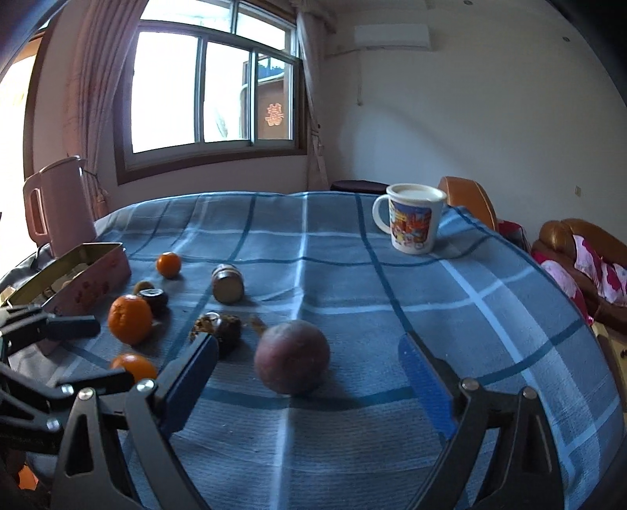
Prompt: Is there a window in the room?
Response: Yes, there is a window on the wall behind the table.

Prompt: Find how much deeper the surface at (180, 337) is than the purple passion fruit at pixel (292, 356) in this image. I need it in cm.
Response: roughly 6.2 cm

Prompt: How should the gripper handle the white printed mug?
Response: It should grasp the mug firmly by its handle or sides and keep it upright in case it holds liquid.

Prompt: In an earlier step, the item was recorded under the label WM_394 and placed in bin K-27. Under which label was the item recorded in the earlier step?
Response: The label was WM_394.

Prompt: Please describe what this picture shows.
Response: A robot's grippers are positioned over a table with a blue checked cloth, on which there are several fruits, a printed mug, a pink jug and a small box, with a window and brown seating in the background.

